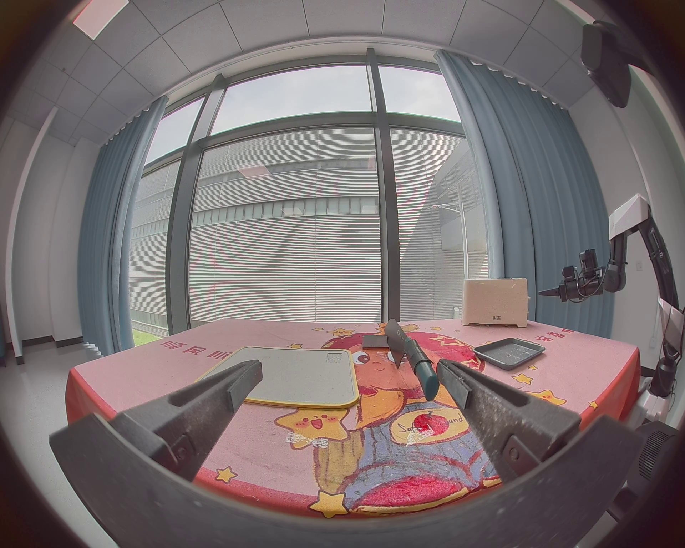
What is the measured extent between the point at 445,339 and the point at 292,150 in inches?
51.99

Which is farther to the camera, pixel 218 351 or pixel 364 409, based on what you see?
pixel 218 351

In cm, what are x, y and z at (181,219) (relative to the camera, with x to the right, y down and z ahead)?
(-110.4, -37.1, 100.9)

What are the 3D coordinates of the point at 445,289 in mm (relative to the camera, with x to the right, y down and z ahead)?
(604, 93, 1001)

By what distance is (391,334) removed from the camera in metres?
0.370

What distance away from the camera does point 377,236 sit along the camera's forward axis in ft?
3.385

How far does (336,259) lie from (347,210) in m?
0.294

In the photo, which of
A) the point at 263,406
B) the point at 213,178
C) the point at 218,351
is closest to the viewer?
the point at 263,406

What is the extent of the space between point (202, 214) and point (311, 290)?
96.4 cm

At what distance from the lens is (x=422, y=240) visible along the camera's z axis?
3.328ft

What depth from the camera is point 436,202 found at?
1.011 metres

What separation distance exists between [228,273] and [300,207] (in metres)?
0.615

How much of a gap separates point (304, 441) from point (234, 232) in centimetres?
121.6

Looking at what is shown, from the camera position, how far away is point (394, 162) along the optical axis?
3.370ft

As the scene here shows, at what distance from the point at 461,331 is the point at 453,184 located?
95.9 cm

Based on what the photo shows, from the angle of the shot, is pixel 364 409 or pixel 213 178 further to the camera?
pixel 213 178

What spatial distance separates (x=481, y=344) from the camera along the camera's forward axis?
371 millimetres

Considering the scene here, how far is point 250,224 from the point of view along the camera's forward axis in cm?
107.1

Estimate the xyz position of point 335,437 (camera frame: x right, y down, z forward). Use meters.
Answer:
(-0.007, 0.163, 0.148)

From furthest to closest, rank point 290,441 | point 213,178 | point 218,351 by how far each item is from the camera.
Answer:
point 213,178
point 218,351
point 290,441

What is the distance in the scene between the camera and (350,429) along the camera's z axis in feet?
0.521

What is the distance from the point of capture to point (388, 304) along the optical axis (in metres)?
0.922

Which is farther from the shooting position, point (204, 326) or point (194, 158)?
point (194, 158)
